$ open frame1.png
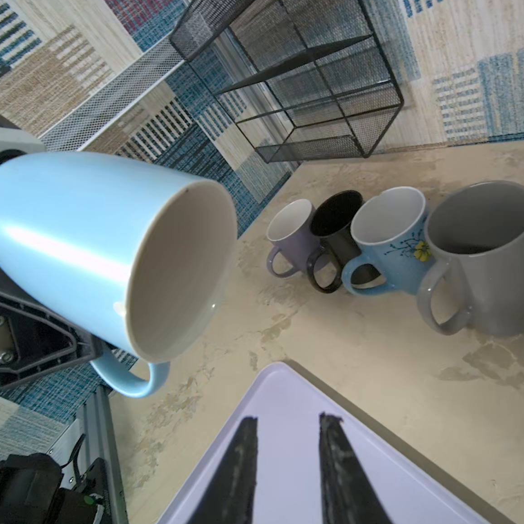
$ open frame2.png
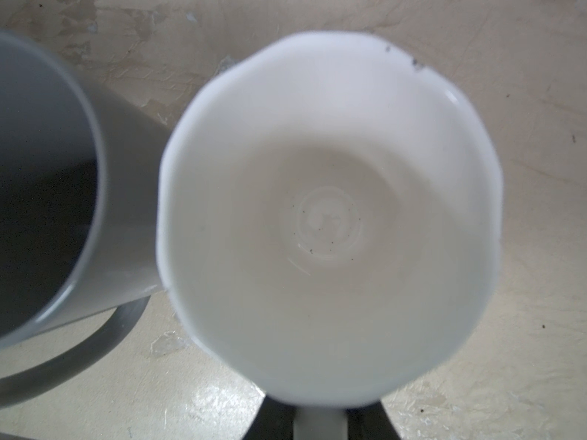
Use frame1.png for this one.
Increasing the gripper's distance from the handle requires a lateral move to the right.
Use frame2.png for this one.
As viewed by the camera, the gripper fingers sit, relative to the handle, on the right.
